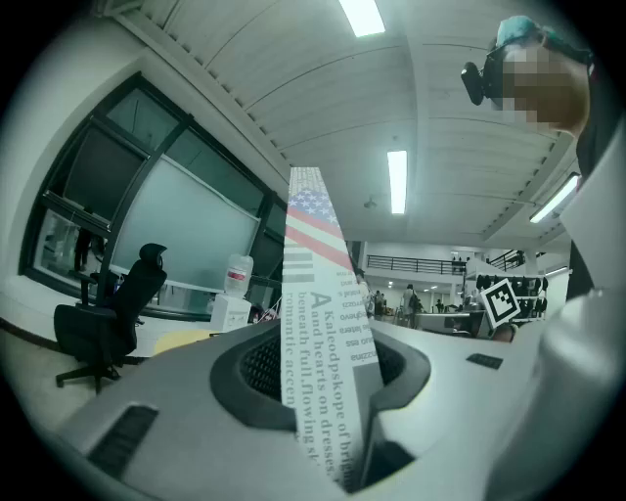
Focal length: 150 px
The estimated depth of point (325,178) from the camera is 2.3 m.
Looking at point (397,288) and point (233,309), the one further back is point (397,288).
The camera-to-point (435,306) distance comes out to 6.9 m.
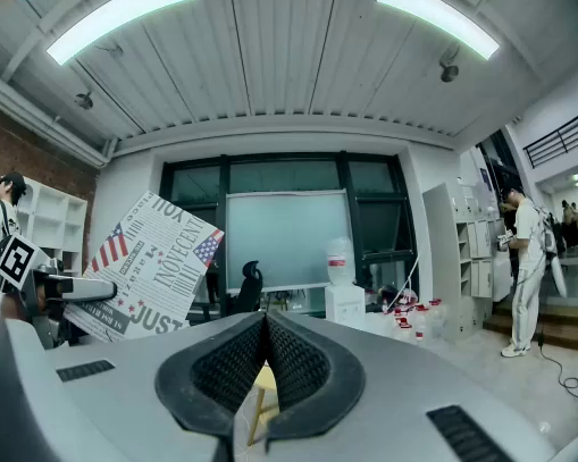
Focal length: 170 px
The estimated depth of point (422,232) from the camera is 2.0 m.
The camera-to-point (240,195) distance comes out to 2.1 m.
